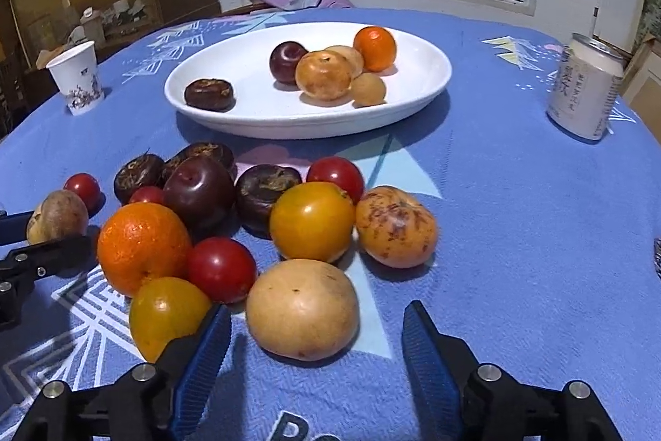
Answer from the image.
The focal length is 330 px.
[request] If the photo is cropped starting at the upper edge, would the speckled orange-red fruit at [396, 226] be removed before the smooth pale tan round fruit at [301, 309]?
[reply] yes
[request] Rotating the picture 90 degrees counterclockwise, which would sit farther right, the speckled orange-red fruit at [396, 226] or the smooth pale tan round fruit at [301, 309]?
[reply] the smooth pale tan round fruit
